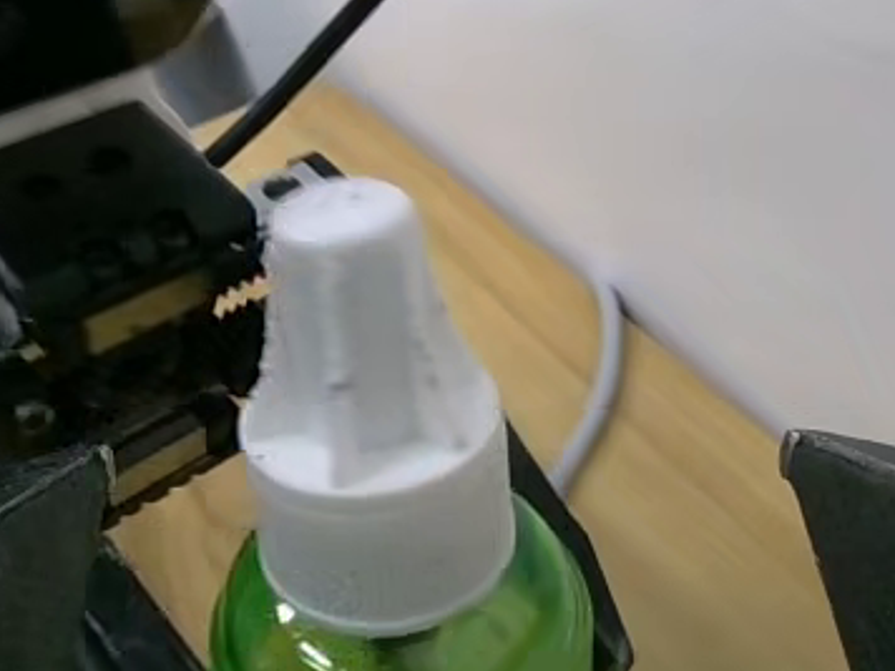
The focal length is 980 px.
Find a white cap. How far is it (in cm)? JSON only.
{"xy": [375, 430], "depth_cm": 9.5}
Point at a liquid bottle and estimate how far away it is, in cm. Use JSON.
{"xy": [403, 614], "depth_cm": 10.4}
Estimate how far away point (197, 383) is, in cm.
15.2
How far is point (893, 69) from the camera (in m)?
0.25
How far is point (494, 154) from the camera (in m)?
0.47
